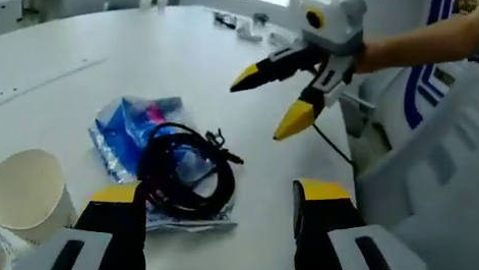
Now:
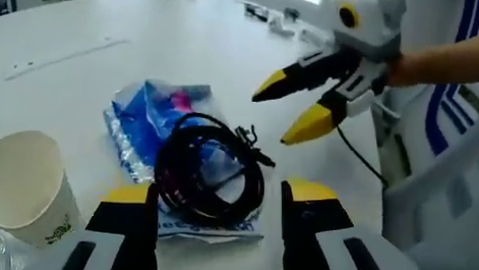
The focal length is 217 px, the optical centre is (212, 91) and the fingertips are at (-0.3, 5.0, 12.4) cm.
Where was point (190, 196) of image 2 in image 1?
[171, 194]
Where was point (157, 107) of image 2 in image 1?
[134, 121]
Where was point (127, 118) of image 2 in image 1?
[110, 133]
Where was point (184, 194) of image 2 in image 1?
[165, 192]
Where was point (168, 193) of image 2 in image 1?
[151, 193]
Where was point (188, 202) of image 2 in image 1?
[169, 199]
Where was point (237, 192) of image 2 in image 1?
[211, 188]
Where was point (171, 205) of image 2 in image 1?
[154, 203]
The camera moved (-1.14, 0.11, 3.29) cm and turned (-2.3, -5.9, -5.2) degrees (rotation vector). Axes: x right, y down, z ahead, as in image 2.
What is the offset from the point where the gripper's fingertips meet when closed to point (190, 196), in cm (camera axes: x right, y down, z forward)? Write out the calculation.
Match in image 1: (171, 194)
Lens distortion: noticeable, but triangulation still works here
Without the rotation = (171, 194) rotated by (2.3, 5.9, 5.2) degrees = (186, 179)
Disparity in y = 179 - 196 = -17 px
Pixels from centre = 179 - 91 = 88 px
Depth = (focal length × move down - pixels from centre × move ahead) / disparity = (217 × 0.11 - 88 × 3.29) / (-17) = (23.87 - 289.52) / (-17) = -265.65 / (-17) = 15.6 cm
Right of the camera ≈ -1.7 cm
Down from the camera ≈ 8.3 cm
From the fingertips = (right, down, depth) - fingertips = (-1.7, 8.3, 15.6) - (-0.3, 5.0, 12.4) = (-1.4, 3.3, 3.2) cm
Between the fingers? no
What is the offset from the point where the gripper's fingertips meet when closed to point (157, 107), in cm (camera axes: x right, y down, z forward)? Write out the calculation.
Match in image 1: (134, 121)
Lens distortion: small
Without the rotation = (134, 121) rotated by (2.3, 5.9, 5.2) degrees = (157, 105)
Disparity in y = 105 - 107 = -2 px, too small to triangulate
Depth ≈ 23.9 cm
Right of the camera ≈ -6.3 cm
Down from the camera ≈ 1.8 cm
From the fingertips = (right, down, depth) - fingertips = (-6.3, 1.8, 23.9) - (-0.3, 5.0, 12.4) = (-6.0, -3.2, 11.5) cm
Between the fingers? no
